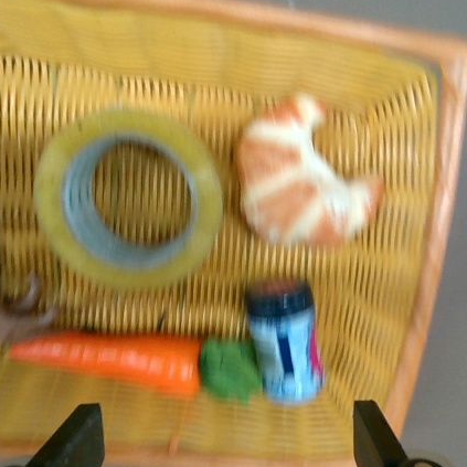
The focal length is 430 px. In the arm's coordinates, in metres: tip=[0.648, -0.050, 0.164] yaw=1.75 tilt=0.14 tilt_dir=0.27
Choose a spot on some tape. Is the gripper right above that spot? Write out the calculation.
Tape: at (96, 253)
Spot straight below the gripper: (238, 277)
Error right in the image ≈ -0.088 m
Error up in the image ≈ 0.032 m
Image right, in the arm's axes = (cos(yaw), sin(yaw)) = (cos(1.75), sin(1.75)) = (-0.178, 0.984)
Image up, in the arm's axes = (-sin(yaw), cos(yaw)) = (-0.984, -0.178)
Move = error right * image right + error up * image up = -0.088 * (-0.178, 0.984) + 0.032 * (-0.984, -0.178) = (-0.016, -0.092) m
New position = tip + move = (0.648, -0.050) + (-0.016, -0.092) = (0.632, -0.142) m
Length of the move = sqrt((-0.016)^2 + (-0.092)^2) = 0.093 m
Lined up (within 0.02 m)? 0.093 >= 0.02, so no
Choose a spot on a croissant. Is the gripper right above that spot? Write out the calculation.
Croissant: at (295, 201)
Spot straight below the gripper: (238, 277)
Error right in the image ≈ 0.037 m
Error up in the image ≈ 0.063 m
Image right, in the arm's axes = (cos(yaw), sin(yaw)) = (cos(1.75), sin(1.75)) = (-0.178, 0.984)
Image up, in the arm's axes = (-sin(yaw), cos(yaw)) = (-0.984, -0.178)
Move = error right * image right + error up * image up = 0.037 * (-0.178, 0.984) + 0.063 * (-0.984, -0.178) = (-0.069, 0.025) m
New position = tip + move = (0.648, -0.050) + (-0.069, 0.025) = (0.579, -0.025) m
Length of the move = sqrt((-0.069)^2 + 0.025^2) = 0.073 m
Lined up (within 0.02 m)? 0.073 >= 0.02, so no
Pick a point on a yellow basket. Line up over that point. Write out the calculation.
Yellow basket: at (6, 63)
Spot straight below the gripper: (238, 277)
Error right in the image ≈ -0.147 m
Error up in the image ≈ 0.151 m
Image right, in the arm's axes = (cos(yaw), sin(yaw)) = (cos(1.75), sin(1.75)) = (-0.178, 0.984)
Image up, in the arm's axes = (-sin(yaw), cos(yaw)) = (-0.984, -0.178)
Move = error right * image right + error up * image up = -0.147 * (-0.178, 0.984) + 0.151 * (-0.984, -0.178) = (-0.122, -0.172) m
New position = tip + move = (0.648, -0.050) + (-0.122, -0.172) = (0.526, -0.222) m
Length of the move = sqrt((-0.122)^2 + (-0.172)^2) = 0.211 m
Already lined up (within 0.02 m)? 0.211 >= 0.02, so no
